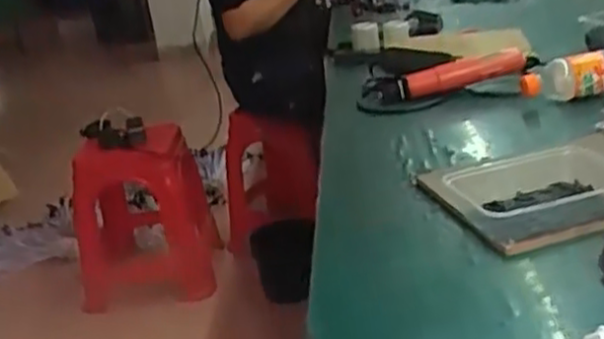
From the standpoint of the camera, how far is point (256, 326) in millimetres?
2140

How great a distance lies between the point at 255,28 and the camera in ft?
8.149

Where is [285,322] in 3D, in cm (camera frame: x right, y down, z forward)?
(-4.5, 43.1, 205.3)

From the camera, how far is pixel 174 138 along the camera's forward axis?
223.9 cm

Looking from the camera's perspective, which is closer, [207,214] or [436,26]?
[436,26]

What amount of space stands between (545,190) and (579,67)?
1.081 feet

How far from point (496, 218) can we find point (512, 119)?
39.7 centimetres

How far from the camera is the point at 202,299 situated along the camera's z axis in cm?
232.2

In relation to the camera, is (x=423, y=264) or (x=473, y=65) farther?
(x=473, y=65)

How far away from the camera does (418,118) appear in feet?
3.568

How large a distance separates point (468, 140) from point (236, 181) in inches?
76.17

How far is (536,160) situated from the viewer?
758mm

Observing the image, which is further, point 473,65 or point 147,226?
point 147,226

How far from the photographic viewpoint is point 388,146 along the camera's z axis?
3.312ft

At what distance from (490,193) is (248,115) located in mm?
1949

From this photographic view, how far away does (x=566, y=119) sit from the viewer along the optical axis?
1023 millimetres

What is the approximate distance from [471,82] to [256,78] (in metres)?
1.545

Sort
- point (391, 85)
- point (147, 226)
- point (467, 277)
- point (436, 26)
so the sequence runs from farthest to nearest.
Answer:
point (147, 226) → point (436, 26) → point (391, 85) → point (467, 277)

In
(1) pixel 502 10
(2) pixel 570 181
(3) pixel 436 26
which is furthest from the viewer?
(1) pixel 502 10

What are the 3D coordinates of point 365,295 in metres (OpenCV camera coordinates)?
(0.056, 0.110, 0.639)

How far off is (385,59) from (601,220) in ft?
2.394

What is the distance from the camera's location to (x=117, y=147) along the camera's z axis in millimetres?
2290

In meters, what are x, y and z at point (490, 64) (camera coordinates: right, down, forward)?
(0.301, -0.168, 1.159)
